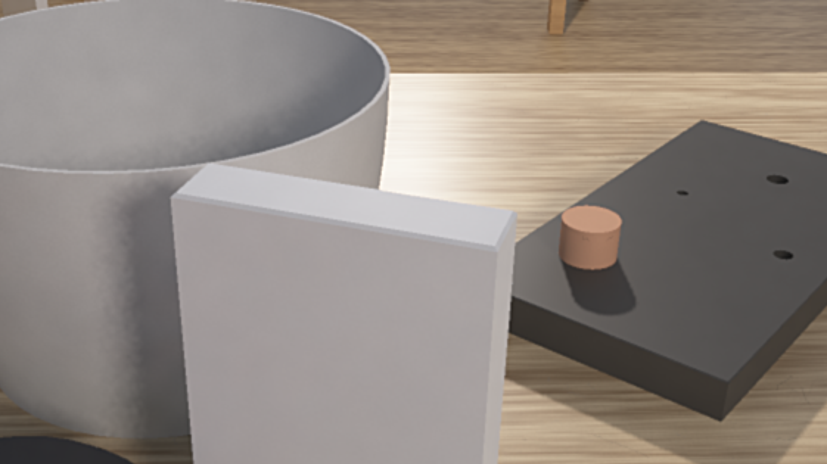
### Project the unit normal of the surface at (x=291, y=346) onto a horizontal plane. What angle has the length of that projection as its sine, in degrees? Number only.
90

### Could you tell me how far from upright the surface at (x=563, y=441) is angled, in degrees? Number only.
90

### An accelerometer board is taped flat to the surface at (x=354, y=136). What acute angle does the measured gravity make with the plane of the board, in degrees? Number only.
2

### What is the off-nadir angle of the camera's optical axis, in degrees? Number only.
62

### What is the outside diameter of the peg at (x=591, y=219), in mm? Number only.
21

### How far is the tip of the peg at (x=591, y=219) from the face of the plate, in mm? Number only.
15

